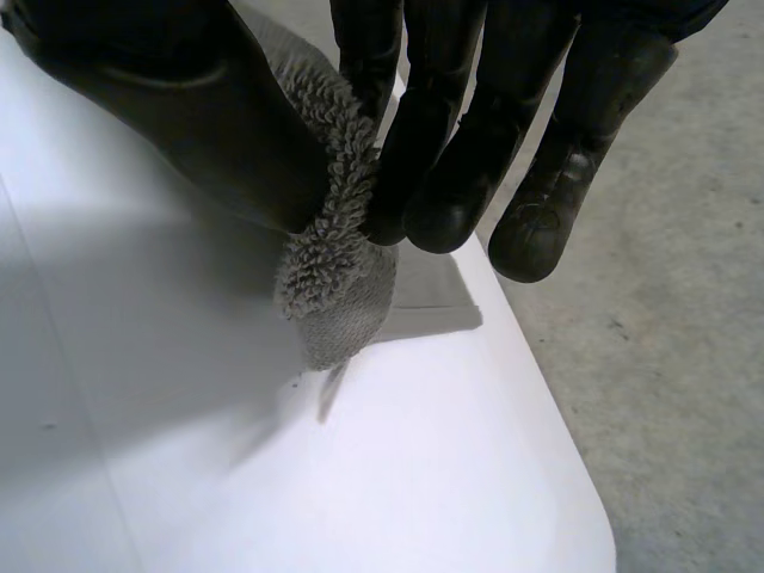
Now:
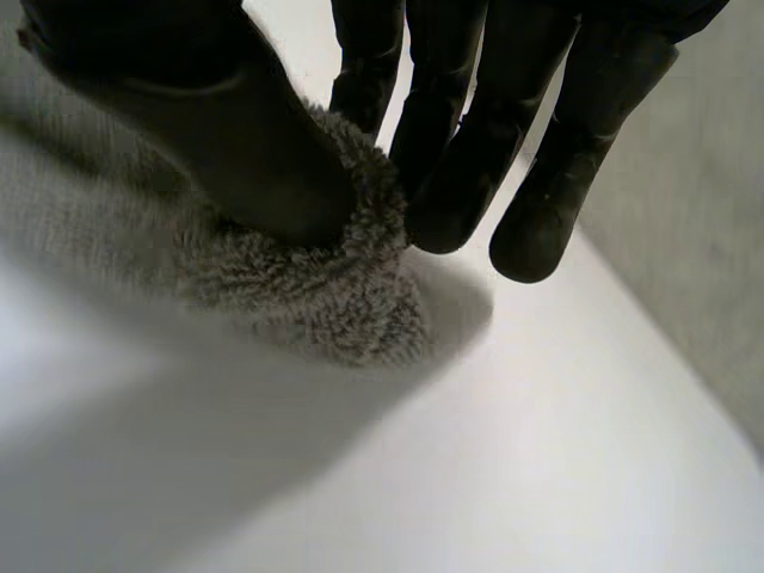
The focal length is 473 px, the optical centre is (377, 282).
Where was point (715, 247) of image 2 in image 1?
[617, 309]
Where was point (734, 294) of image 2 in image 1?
[624, 357]
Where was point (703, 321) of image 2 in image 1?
[592, 378]
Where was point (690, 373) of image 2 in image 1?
[570, 425]
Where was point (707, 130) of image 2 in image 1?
[632, 195]
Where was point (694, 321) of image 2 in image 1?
[583, 376]
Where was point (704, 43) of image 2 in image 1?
[646, 112]
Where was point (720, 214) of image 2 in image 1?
[627, 278]
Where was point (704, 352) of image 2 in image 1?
[587, 408]
